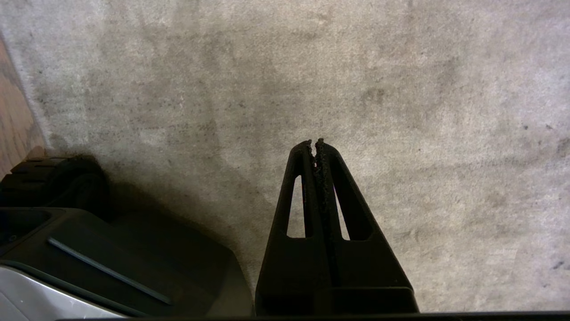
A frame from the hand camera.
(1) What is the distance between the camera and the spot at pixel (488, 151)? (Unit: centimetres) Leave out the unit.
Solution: 44
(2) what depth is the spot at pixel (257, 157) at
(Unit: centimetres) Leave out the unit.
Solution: 44
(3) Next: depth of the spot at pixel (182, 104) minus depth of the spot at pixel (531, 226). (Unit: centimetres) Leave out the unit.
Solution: -8
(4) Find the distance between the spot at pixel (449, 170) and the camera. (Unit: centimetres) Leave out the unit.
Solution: 45
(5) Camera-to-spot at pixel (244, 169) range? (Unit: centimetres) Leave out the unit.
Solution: 45
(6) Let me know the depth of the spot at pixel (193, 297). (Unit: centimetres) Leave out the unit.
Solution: 30
